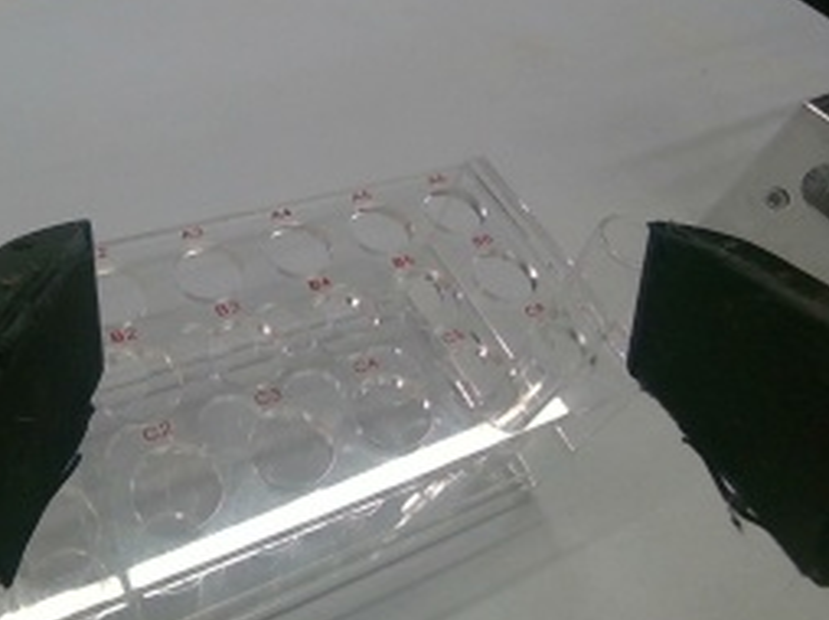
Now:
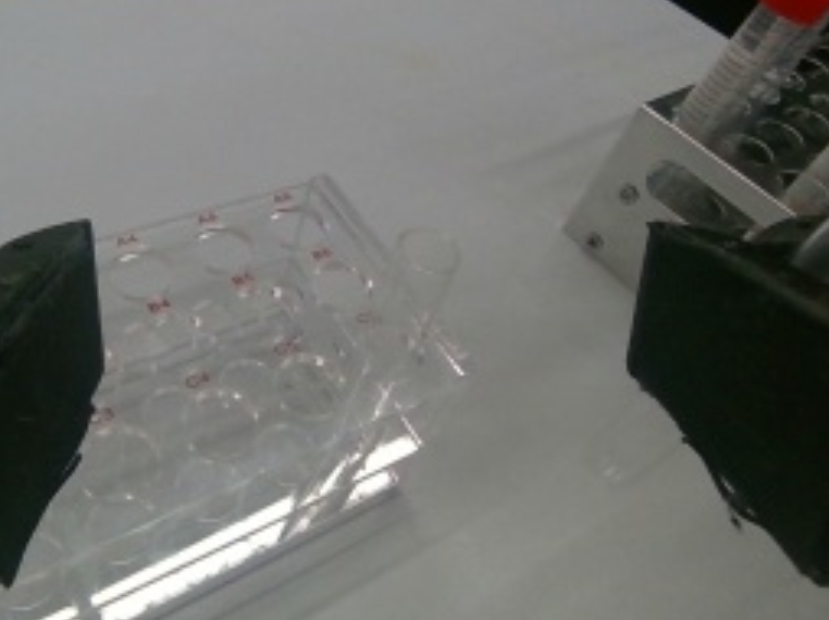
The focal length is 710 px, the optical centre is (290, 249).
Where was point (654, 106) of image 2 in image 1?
[818, 103]
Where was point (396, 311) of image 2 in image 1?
[565, 306]
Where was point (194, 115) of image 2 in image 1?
[308, 93]
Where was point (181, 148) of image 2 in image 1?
[296, 126]
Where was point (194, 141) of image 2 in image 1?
[309, 120]
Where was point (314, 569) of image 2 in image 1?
[447, 571]
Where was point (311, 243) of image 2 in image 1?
[470, 228]
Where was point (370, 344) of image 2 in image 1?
[540, 338]
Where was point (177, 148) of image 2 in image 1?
[293, 126]
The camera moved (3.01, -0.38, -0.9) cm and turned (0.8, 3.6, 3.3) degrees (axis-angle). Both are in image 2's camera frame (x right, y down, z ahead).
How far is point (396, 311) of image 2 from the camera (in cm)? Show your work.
In image 1: (565, 306)
Lens distortion: small
With the camera's turn undone = (565, 306) rotated by (-0.8, -3.6, -3.3) degrees = (518, 300)
Disparity in x = 518 − 396 = 122 px
Pixels from centre = 518 − 290 = 228 px
Depth = (focal length × move right − pixels from centre × move ahead) ÷ disparity = (710 × 3.01 − 228 × (-0.9)) ÷ 122 = (2137.1 − (-205.2)) ÷ 122 = 2342.3 ÷ 122 = 19.2 cm
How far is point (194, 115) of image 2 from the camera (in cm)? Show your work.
In image 1: (308, 93)
Lens distortion: small
With the camera's turn undone = (308, 93) rotated by (-0.8, -3.6, -3.3) degrees = (255, 104)
Disparity in x = 255 − 194 = 61 px
Pixels from centre = 255 − 290 = -35 px
Depth = (focal length × move right − pixels from centre × move ahead) ÷ disparity = (710 × 3.01 − (-35) × (-0.9)) ÷ 61 = (2137.1 − 31.5) ÷ 61 = 2105.6 ÷ 61 = 34.5 cm
